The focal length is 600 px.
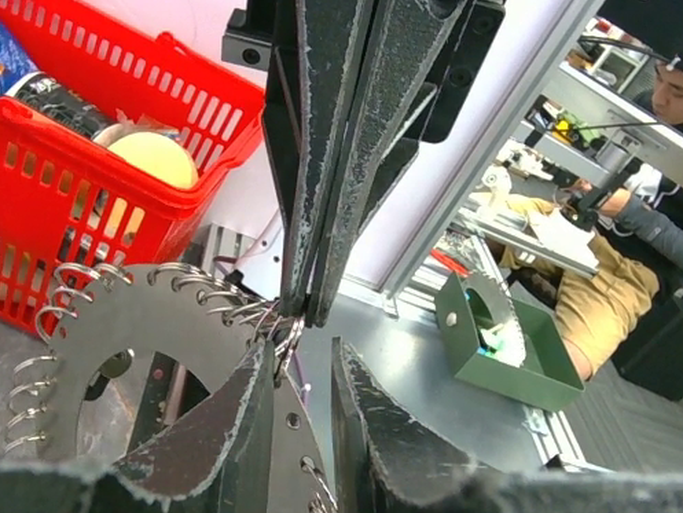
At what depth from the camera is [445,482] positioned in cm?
7.0

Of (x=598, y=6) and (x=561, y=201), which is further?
(x=561, y=201)

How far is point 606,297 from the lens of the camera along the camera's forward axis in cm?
159.8

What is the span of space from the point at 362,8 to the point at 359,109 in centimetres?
2.2

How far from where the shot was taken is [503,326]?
37.72 inches

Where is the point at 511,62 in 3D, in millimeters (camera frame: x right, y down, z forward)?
(214, -244, 768)

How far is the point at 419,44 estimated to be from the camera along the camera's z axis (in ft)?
0.45

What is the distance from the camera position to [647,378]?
3104 millimetres

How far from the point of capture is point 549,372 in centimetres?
96.3

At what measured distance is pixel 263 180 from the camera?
33.03 inches

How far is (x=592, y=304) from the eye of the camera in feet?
5.22

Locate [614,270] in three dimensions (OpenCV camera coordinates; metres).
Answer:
(0.739, 0.039, 1.645)

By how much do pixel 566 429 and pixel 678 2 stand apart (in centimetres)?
61.7

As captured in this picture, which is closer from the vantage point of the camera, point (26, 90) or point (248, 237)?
point (26, 90)

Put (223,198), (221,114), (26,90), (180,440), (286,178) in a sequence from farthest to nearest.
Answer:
(223,198) > (221,114) > (26,90) > (286,178) > (180,440)

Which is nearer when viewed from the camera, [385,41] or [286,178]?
[385,41]

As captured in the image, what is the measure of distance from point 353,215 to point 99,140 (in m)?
0.55

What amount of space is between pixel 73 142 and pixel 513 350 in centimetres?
72.6

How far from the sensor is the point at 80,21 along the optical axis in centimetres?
68.2

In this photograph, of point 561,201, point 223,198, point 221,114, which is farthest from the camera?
point 561,201

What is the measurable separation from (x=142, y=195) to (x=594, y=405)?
2681 mm

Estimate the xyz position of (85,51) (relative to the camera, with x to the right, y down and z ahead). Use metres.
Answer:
(-0.303, -0.243, 0.694)

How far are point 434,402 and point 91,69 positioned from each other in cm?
60.3
